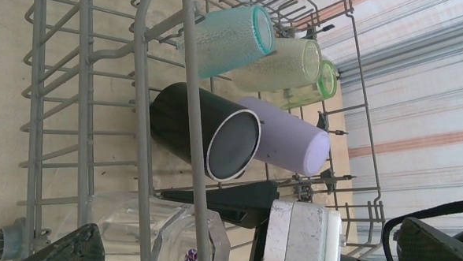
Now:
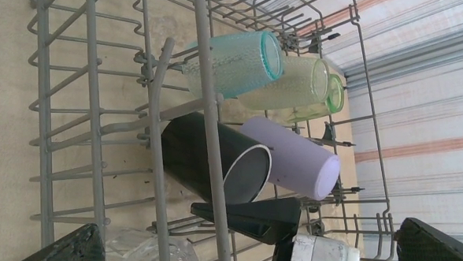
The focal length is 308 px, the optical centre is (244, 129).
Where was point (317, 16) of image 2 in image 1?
[313, 9]
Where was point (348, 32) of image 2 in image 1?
[342, 27]
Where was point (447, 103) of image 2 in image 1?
[440, 98]
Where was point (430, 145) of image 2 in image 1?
[423, 140]
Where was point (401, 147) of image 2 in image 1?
[394, 142]
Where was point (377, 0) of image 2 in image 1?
out of view
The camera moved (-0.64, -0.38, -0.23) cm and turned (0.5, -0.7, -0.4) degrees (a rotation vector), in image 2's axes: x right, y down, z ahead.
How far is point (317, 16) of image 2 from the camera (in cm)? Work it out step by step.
Same point in image 1: (313, 9)
Lens distortion: small
With the camera's turn undone = (313, 9) rotated by (-0.5, 0.7, 0.4) degrees = (318, 12)
Shift in y = 12 - 16 = -4 px, too small to triangulate
Depth by eye ≈ 70.3 cm
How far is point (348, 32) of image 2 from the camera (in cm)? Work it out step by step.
Same point in image 1: (342, 27)
Lens distortion: small
With the camera's turn undone = (342, 27) rotated by (-0.5, 0.7, 0.4) degrees = (347, 30)
Shift in y = 30 - 32 = -2 px, too small to triangulate
Depth by eye ≈ 76.6 cm
